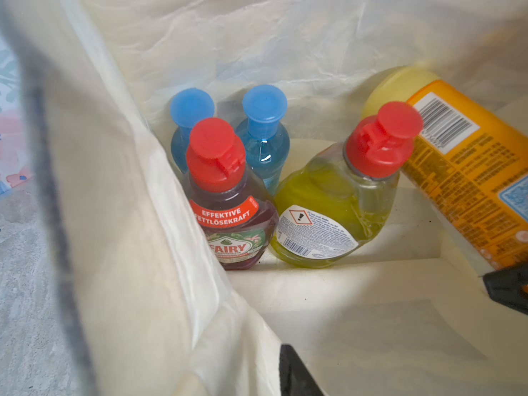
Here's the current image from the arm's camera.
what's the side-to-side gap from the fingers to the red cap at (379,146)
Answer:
Looks like 6.9cm right.
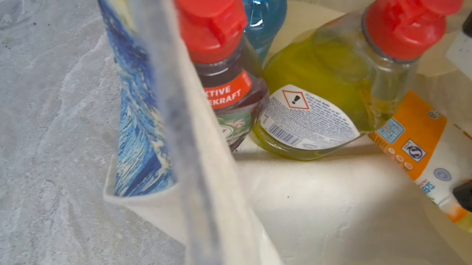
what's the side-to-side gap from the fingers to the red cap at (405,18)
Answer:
Looks like 7.0cm right.
